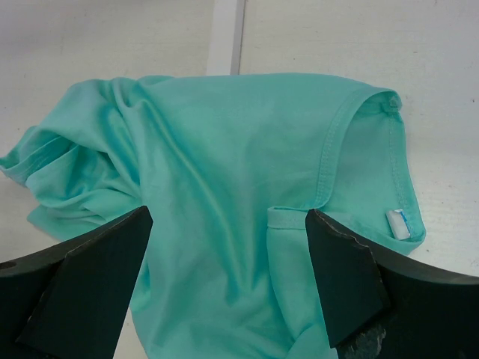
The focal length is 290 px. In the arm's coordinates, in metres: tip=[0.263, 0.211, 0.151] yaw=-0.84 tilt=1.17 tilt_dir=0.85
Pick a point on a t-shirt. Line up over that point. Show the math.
T-shirt: at (228, 157)
Spot straight below the gripper: (264, 234)
Gap right in the picture ~ -0.028 m
Gap up in the picture ~ 0.067 m
Picture right, in the arm's axes = (cos(yaw), sin(yaw)) = (cos(-0.84), sin(-0.84)) = (0.667, -0.745)
Picture up, in the arm's axes = (-sin(yaw), cos(yaw)) = (0.745, 0.667)
Move = gap right * picture right + gap up * picture up = -0.028 * (0.667, -0.745) + 0.067 * (0.745, 0.667) = (0.031, 0.066) m
Target = tip + move = (0.263, 0.211) + (0.031, 0.066) = (0.294, 0.277) m
Length of the move = sqrt(0.031**2 + 0.066**2) = 0.073 m
Already lined up (within 0.02 m)? 0.073 >= 0.02, so no
